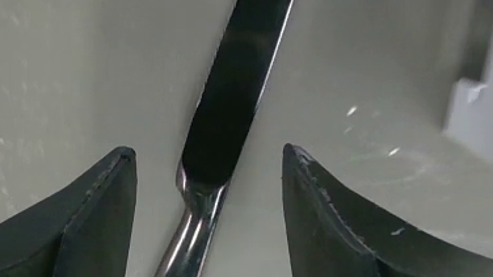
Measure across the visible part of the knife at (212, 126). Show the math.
Actual size ≈ 2.0 cm
Opposite edges: (192, 120), (245, 137)
Apparent size = √((245 - 192)² + (137 - 120)²) = 56 px
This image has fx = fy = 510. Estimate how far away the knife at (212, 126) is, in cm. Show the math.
Distance = focal length · actual size / apparent size = 510 · 2.0 / 56 = 18.2 cm
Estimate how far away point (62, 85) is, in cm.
18.0
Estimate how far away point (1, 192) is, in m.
0.189
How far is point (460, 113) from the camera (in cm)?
17.4
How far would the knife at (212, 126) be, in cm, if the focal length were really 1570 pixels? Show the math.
Distance = focal length · actual size / apparent size = 1570 · 2.0 / 56 = 56.1 cm
